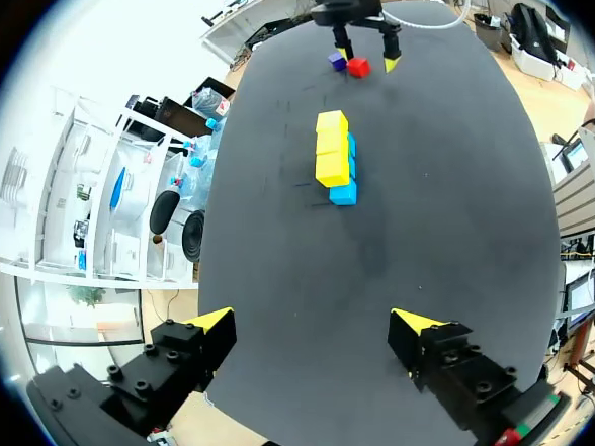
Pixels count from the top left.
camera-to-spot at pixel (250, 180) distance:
416 mm
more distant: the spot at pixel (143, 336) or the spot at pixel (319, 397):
the spot at pixel (143, 336)
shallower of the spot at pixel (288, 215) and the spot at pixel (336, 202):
the spot at pixel (336, 202)
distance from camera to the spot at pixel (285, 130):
396 mm
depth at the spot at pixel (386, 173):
280 mm
